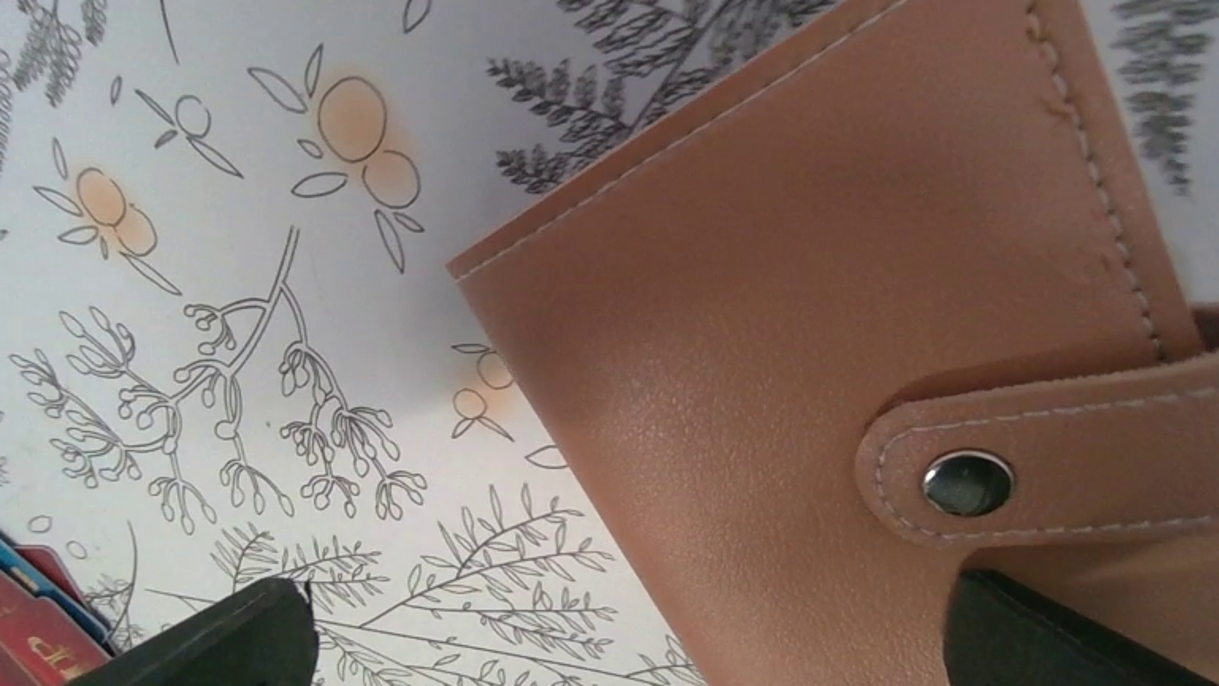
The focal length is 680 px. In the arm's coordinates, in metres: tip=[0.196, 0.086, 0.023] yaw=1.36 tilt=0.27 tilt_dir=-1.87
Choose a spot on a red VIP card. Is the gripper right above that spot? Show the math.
Red VIP card: at (37, 634)
Spot straight below the gripper: (654, 565)
Error right in the image ≈ -0.177 m
Error up in the image ≈ -0.068 m
Image right, in the arm's axes = (cos(yaw), sin(yaw)) = (cos(1.36), sin(1.36)) = (0.209, 0.978)
Image up, in the arm's axes = (-sin(yaw), cos(yaw)) = (-0.978, 0.209)
Move = error right × image right + error up × image up = -0.177 × (0.209, 0.978) + (-0.068) × (-0.978, 0.209) = (0.030, -0.187) m
New position = tip + move = (0.196, 0.086) + (0.030, -0.187) = (0.226, -0.101) m
Distance to move = √(0.030² + (-0.187)²) = 0.189 m
Lined up (within 0.02 m)? 0.189 ≥ 0.02, so no
